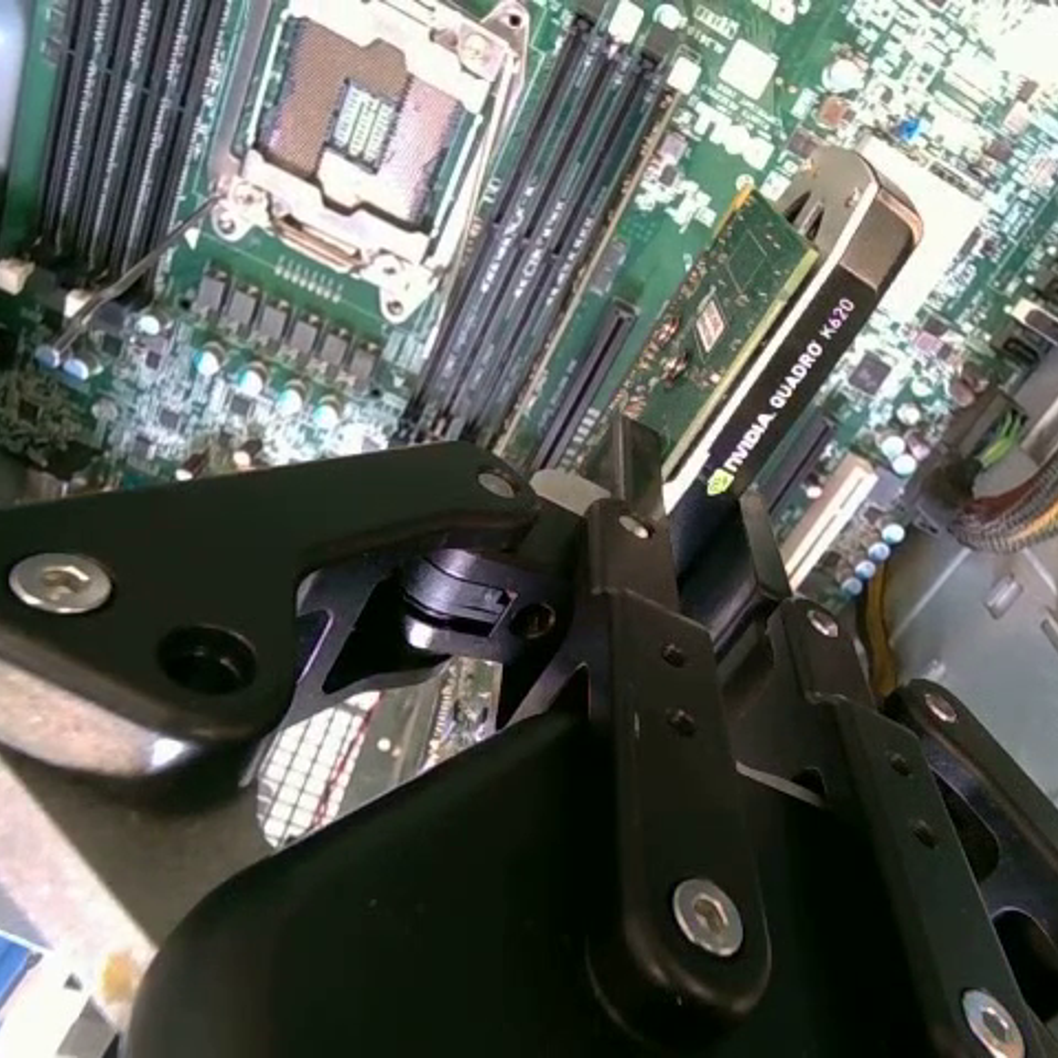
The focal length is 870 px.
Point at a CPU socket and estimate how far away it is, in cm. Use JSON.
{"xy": [386, 98], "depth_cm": 25.5}
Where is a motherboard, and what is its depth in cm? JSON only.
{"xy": [314, 230], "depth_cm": 27.2}
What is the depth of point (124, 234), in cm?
27.1
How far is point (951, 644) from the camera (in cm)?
29.4
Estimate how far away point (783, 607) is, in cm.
13.0
